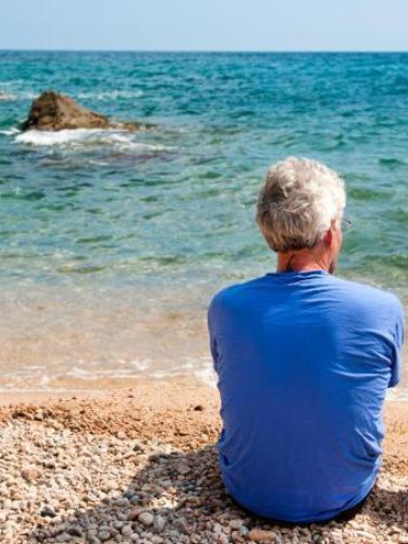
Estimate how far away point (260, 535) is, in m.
3.650
